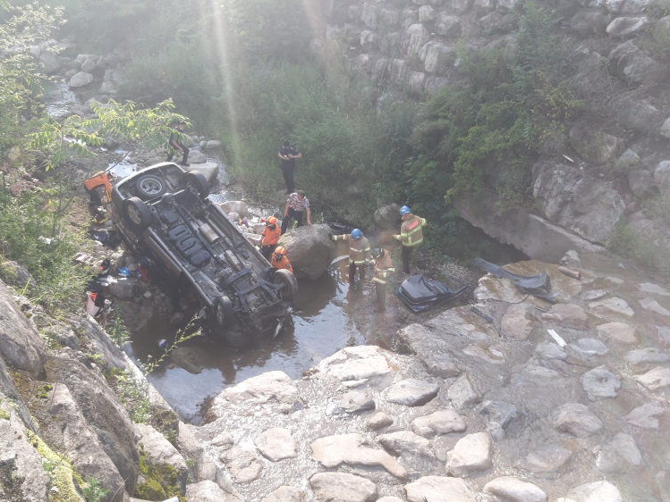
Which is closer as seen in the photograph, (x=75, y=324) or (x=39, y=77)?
(x=75, y=324)

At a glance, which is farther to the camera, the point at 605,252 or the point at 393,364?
the point at 605,252

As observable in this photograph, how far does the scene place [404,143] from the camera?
11.1 meters

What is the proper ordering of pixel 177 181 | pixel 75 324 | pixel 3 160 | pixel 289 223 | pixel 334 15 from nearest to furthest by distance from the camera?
pixel 75 324 < pixel 3 160 < pixel 177 181 < pixel 289 223 < pixel 334 15

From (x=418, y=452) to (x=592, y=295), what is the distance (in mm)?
3874

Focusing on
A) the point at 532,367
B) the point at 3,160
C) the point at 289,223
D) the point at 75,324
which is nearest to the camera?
the point at 75,324

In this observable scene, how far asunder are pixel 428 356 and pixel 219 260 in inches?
133

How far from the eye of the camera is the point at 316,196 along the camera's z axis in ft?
37.1

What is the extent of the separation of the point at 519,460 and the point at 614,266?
4174 millimetres

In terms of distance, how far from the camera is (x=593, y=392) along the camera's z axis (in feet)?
17.4

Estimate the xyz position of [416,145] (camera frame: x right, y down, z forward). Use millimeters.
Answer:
(1783, -2335, 10624)

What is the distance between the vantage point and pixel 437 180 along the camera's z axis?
9.99 meters

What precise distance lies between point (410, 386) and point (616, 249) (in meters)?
4.30

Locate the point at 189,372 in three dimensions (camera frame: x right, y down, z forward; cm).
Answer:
(-205, 171, 664)

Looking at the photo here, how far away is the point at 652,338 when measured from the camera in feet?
19.7

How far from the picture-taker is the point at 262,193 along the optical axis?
11.6m

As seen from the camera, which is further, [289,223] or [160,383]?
[289,223]

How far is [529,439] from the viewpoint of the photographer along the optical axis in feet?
15.7

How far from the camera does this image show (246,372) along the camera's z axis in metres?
6.73

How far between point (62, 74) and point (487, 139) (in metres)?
16.0

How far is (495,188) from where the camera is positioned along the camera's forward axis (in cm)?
918

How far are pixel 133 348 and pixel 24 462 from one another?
5694mm

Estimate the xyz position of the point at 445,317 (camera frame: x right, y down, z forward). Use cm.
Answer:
(158, 96, 699)
